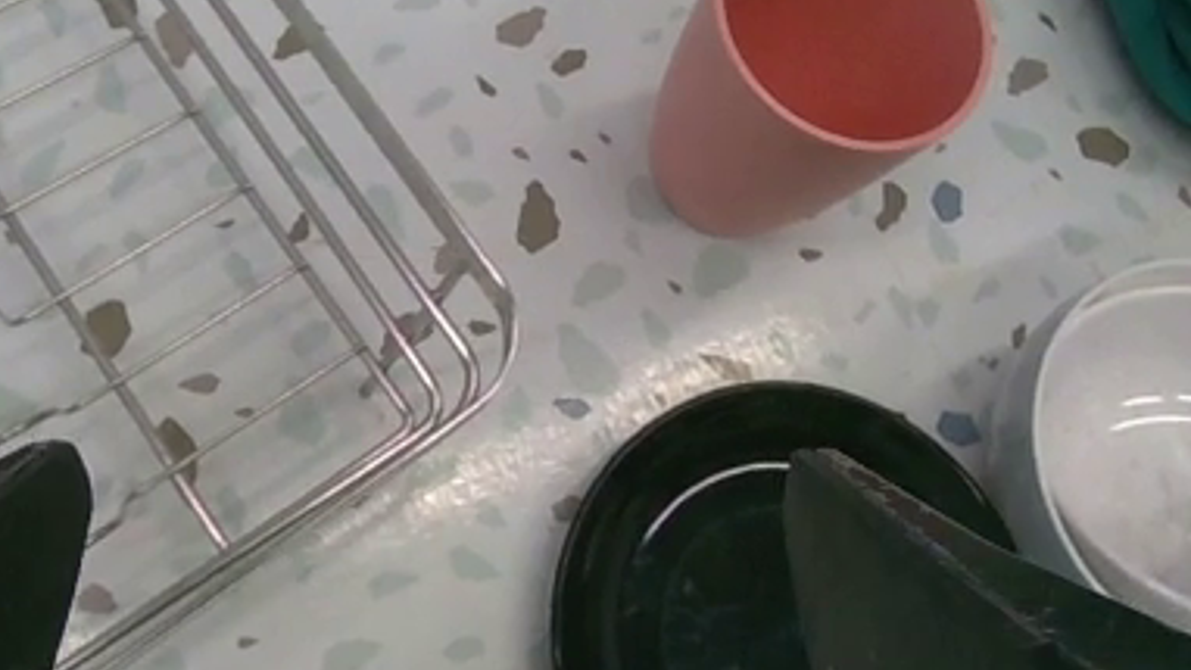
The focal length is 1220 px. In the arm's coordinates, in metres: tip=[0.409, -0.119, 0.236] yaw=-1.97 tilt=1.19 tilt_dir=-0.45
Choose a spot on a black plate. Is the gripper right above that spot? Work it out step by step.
Black plate: pixel (678, 646)
Going straight down, the gripper lands at: (362, 608)
Error right in the picture: about 0.094 m
Error up in the picture: about -0.010 m
Picture right, in the arm's axes = (cos(yaw), sin(yaw)) = (cos(-1.97), sin(-1.97)) = (-0.389, -0.921)
Picture up, in the arm's axes = (-sin(yaw), cos(yaw)) = (0.921, -0.389)
Move = error right * picture right + error up * picture up = 0.094 * (-0.389, -0.921) + (-0.010) * (0.921, -0.389) = (-0.046, -0.083) m
Target = tip + move = (0.409, -0.119) + (-0.046, -0.083) = (0.363, -0.202) m
Distance to move = sqrt((-0.046)^2 + (-0.083)^2) = 0.095 m
Lined up (within 0.02 m)? 0.095 >= 0.02, so no
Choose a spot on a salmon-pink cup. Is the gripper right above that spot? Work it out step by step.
Salmon-pink cup: pixel (837, 42)
Going straight down, the gripper lands at: (362, 608)
Error right in the picture: about 0.136 m
Error up in the picture: about 0.165 m
Picture right, in the arm's axes = (cos(yaw), sin(yaw)) = (cos(-1.97), sin(-1.97)) = (-0.389, -0.921)
Picture up, in the arm's axes = (-sin(yaw), cos(yaw)) = (0.921, -0.389)
Move = error right * picture right + error up * picture up = 0.136 * (-0.389, -0.921) + 0.165 * (0.921, -0.389) = (0.099, -0.189) m
Target = tip + move = (0.409, -0.119) + (0.099, -0.189) = (0.508, -0.308) m
Distance to move = sqrt(0.099^2 + (-0.189)^2) = 0.213 m
Lined up (within 0.02 m)? 0.213 >= 0.02, so no
